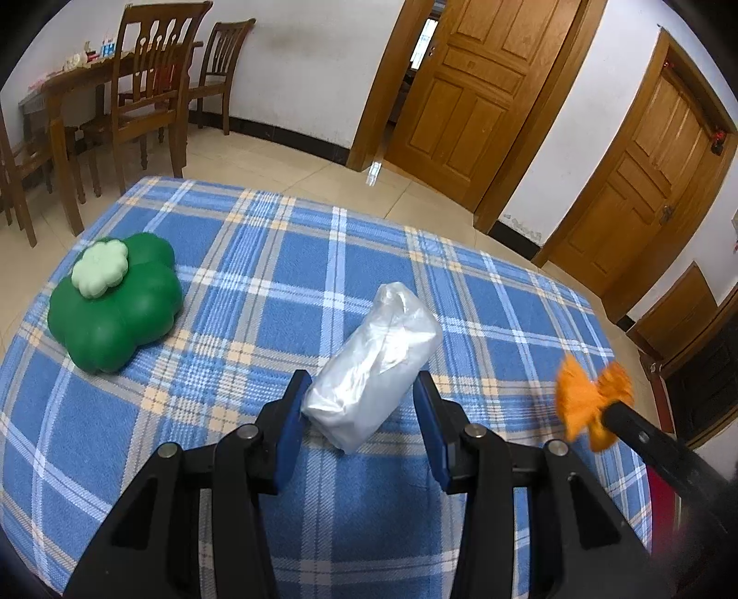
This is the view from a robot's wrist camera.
Query: Width of the plastic bag at (362, 383) please. Round it.
Result: 0.03 m
Query: Tell me the distance from the camera to the small green toy at (137, 285). Round it.
Result: 0.11 m
Query: Depth estimate for the plastic bag at (362, 383), please. Round it.
Result: 0.10 m
